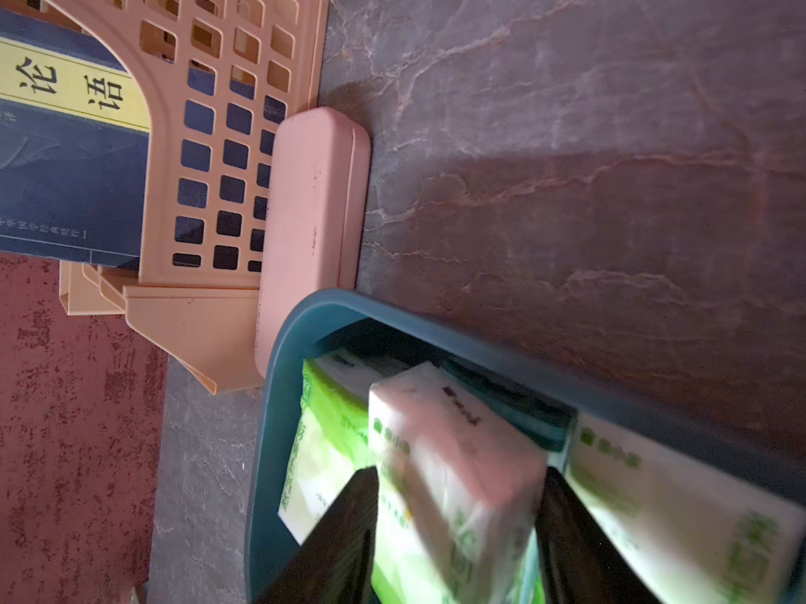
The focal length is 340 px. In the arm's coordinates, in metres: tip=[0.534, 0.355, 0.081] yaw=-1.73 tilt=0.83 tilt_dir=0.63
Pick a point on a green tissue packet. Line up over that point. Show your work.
Green tissue packet: pixel (444, 428)
Going straight down, the gripper lands at: (452, 488)
Gap right in the picture: about -0.001 m
Gap up in the picture: about 0.016 m
Picture right, in the arm's axes = (cos(yaw), sin(yaw)) = (cos(-1.73), sin(-1.73)) = (-0.159, -0.987)
Picture up, in the arm's axes = (-sin(yaw), cos(yaw)) = (0.987, -0.159)
Move = gap right * picture right + gap up * picture up = -0.001 * (-0.159, -0.987) + 0.016 * (0.987, -0.159) = (0.016, -0.002) m
Target = tip + move = (0.534, 0.355) + (0.016, -0.002) = (0.550, 0.353) m
Length of the move = sqrt(0.016^2 + (-0.002)^2) = 0.016 m
Lined up before the move (within 0.02 m)? 0.016 < 0.02, so yes
